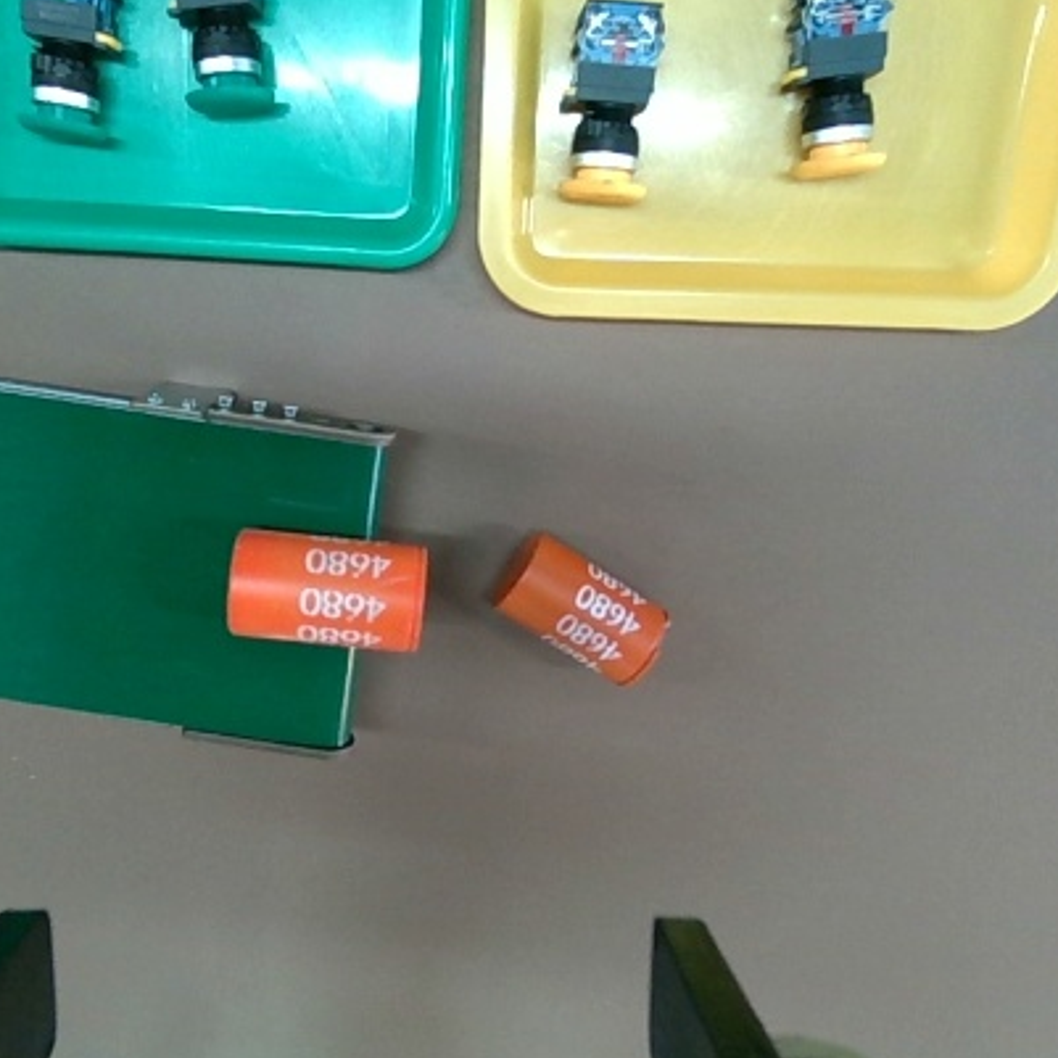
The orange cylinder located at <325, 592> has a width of 4.6 centimeters.
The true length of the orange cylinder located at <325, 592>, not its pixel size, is 8.2 centimeters.
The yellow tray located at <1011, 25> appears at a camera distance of 44.2 centimeters.
